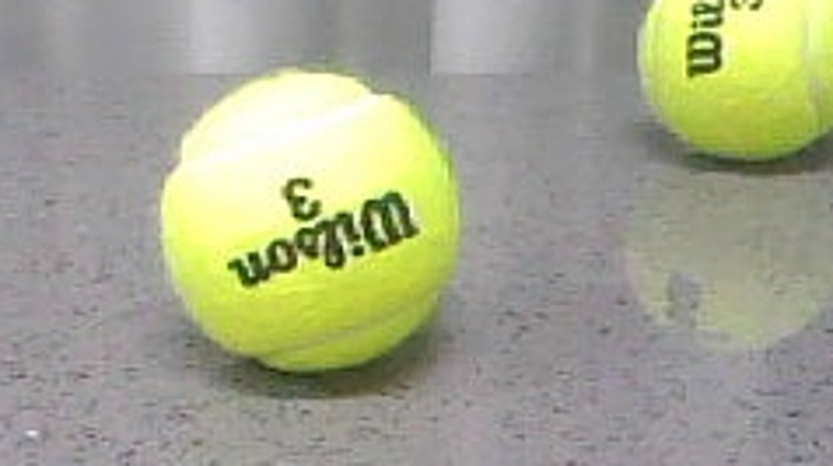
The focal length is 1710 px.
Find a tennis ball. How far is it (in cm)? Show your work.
Pixel: (309, 208)
Edge pixels: (162, 220), (460, 220)
Size in the image = 460 − 162 = 298 px
Physical size ≈ 6.6 cm
Depth = focal length × physical size ÷ size in the image = 1710 × 6.6 ÷ 298 = 37.9 cm
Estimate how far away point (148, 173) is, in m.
0.543
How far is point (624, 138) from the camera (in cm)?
57.3
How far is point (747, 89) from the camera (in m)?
0.513
